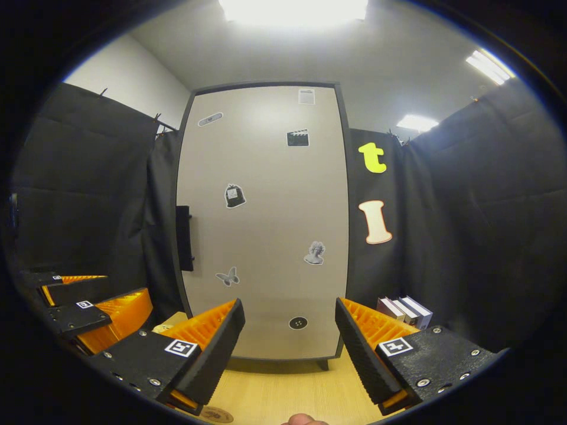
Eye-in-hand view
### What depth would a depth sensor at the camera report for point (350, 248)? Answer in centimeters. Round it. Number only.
34

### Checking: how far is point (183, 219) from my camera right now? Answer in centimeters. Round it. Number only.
34

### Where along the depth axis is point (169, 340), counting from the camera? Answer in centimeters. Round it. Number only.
6

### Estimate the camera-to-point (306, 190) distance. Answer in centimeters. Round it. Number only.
35

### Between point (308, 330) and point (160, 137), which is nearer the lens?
point (308, 330)

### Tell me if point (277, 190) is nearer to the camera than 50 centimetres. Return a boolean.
true

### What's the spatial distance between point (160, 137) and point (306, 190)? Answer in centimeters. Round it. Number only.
138

